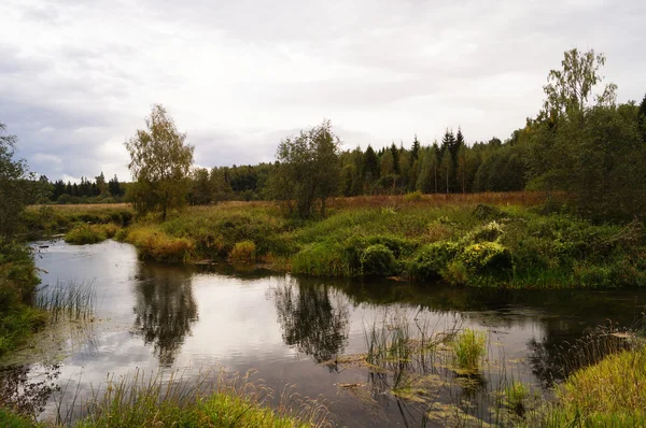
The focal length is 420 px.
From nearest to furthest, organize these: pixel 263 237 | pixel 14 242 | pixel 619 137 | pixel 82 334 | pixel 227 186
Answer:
pixel 82 334, pixel 14 242, pixel 619 137, pixel 263 237, pixel 227 186

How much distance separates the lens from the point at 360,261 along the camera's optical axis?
63.4ft

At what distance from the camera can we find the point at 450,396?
7.38m

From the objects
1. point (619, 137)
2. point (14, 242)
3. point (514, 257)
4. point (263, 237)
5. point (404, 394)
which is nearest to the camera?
point (404, 394)

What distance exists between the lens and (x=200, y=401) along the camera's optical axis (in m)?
5.78

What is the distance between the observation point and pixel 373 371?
8.66 metres

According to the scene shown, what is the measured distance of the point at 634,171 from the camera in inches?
781

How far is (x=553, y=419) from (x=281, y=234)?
2102cm

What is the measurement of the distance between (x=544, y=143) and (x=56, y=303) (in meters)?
25.4

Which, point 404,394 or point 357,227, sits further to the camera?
point 357,227

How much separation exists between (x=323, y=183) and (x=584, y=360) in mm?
22479

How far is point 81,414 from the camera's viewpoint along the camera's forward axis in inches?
260

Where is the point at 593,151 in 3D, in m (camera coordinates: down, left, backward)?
(-3.06, -13.13, -20.56)

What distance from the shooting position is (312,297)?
15945 millimetres

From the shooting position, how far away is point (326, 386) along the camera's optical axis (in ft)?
26.5

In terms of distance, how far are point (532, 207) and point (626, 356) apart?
18.6 meters

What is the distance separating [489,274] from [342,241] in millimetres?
7210

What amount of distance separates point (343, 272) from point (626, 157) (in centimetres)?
1451

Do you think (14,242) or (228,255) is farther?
(228,255)

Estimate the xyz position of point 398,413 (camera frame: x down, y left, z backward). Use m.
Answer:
(3.26, -1.24, -6.92)

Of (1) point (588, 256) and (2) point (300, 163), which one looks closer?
(1) point (588, 256)

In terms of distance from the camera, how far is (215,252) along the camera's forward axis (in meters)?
25.9

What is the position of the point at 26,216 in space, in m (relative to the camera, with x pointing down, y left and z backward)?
(0.10, 11.36, -16.23)
